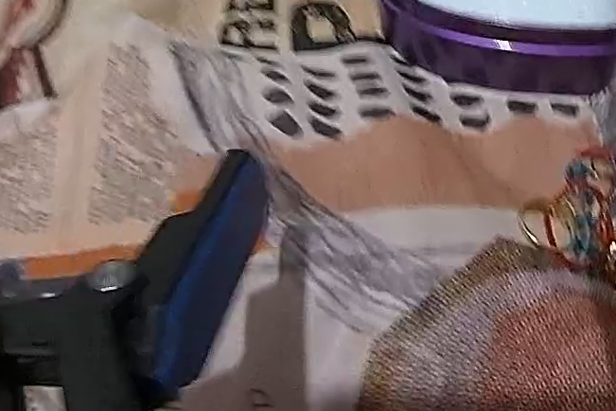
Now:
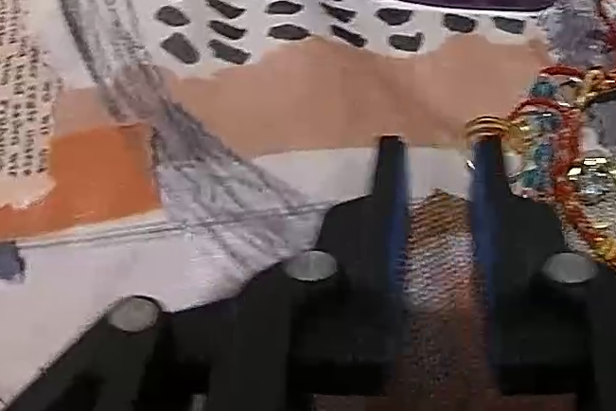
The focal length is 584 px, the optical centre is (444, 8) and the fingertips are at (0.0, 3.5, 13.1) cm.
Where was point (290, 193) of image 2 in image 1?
[374, 242]
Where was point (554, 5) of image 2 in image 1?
[604, 90]
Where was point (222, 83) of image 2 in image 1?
[321, 154]
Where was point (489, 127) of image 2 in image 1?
[542, 196]
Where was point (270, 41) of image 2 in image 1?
[360, 119]
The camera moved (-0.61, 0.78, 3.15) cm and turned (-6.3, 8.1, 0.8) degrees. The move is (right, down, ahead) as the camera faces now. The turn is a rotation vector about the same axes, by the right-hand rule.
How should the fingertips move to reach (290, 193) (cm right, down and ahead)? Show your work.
In image 1: (374, 242)
Lens distortion: too large to triangulate
Estimated depth ~ 11.4 cm
Right of the camera ~ -3.2 cm
Down from the camera ~ 3.8 cm
Offset = (right, down, depth) - fingertips = (-3.2, 3.8, 11.4) - (0.0, 3.5, 13.1) = (-3.2, 0.3, -1.7) cm
Is that point where the fingertips would close? maybe
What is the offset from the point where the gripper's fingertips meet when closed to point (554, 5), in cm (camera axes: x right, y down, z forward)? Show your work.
In image 1: (604, 90)
Lens distortion: too large to triangulate
Estimated depth ~ 19.2 cm
Right of the camera = (x - centre x) * depth / focal length = (554 - 444) * 19.2 / 584 = 3.6 cm
Down from the camera = (y - centre y) * depth / focal length = (5 - 8) * 19.2 / 584 = -0.1 cm
Offset = (right, down, depth) - fingertips = (3.6, -0.1, 19.2) - (0.0, 3.5, 13.1) = (3.6, -3.6, 6.1) cm
Is that point where the fingertips would close? no
